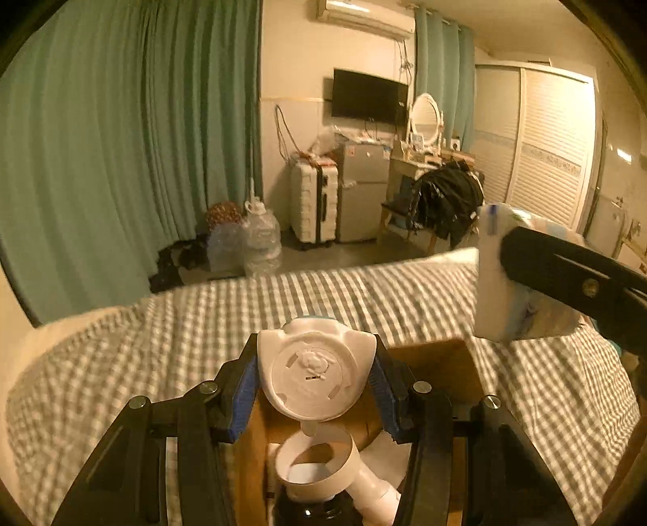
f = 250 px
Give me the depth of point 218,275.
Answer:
1.60 m
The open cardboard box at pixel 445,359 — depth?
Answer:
0.24 m
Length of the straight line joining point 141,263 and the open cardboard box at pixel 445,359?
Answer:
1.68 m
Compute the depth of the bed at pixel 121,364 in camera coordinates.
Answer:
0.22 m
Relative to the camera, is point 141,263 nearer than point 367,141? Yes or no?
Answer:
yes
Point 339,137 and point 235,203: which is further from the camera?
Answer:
point 235,203
